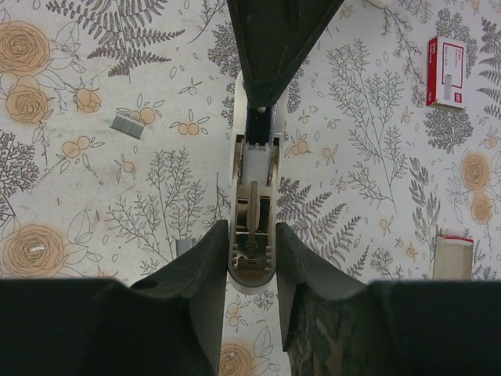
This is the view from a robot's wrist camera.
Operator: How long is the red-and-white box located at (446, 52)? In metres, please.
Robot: 0.071 metres.
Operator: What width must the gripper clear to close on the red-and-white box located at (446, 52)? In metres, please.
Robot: 0.040 metres.
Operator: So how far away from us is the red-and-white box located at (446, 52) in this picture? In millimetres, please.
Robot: 303 millimetres.
